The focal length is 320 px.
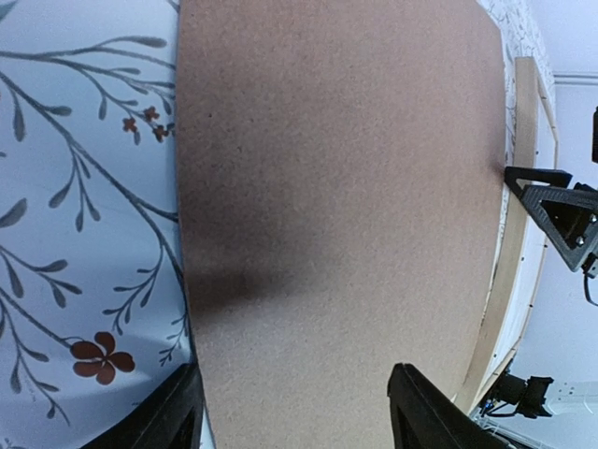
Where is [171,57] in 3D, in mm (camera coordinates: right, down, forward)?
(-34, -44, 74)

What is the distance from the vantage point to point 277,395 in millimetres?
120

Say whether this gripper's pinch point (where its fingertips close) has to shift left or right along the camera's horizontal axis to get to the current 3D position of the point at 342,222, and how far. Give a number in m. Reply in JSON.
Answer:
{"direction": "right", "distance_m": 0.018}

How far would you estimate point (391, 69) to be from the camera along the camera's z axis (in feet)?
0.433

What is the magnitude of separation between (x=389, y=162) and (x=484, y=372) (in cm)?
33.8

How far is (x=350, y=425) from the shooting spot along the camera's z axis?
0.536 feet

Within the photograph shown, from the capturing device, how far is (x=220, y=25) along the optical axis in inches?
3.18

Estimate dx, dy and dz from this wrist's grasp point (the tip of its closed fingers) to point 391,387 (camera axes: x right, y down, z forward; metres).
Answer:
(0.032, 0.005, 0.001)

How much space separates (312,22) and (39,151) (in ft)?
0.318

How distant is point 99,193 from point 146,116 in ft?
0.076

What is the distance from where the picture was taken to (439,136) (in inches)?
6.63

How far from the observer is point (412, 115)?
0.484 ft

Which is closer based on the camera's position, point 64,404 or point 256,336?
point 64,404

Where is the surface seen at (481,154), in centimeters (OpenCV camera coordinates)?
(14.6, -5.1, 21.9)

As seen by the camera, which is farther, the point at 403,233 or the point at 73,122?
the point at 403,233

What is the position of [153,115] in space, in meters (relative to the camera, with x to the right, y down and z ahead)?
(-0.037, -0.027, 0.075)

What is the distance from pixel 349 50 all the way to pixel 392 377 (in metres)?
0.121

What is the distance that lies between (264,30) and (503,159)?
10.84 inches

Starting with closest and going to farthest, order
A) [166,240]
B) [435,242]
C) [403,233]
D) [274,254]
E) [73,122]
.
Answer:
[73,122], [166,240], [274,254], [403,233], [435,242]

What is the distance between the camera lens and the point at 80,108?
0.063 metres

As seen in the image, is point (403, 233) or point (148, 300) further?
point (403, 233)

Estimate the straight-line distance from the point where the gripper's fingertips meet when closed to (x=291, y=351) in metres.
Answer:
0.026

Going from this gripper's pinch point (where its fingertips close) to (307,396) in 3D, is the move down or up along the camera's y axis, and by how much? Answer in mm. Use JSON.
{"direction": "down", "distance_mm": 29}

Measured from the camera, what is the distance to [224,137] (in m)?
0.089

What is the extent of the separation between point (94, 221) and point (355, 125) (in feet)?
0.324

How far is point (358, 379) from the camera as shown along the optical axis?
156 mm

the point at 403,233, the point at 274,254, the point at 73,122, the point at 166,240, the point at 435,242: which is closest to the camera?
the point at 73,122
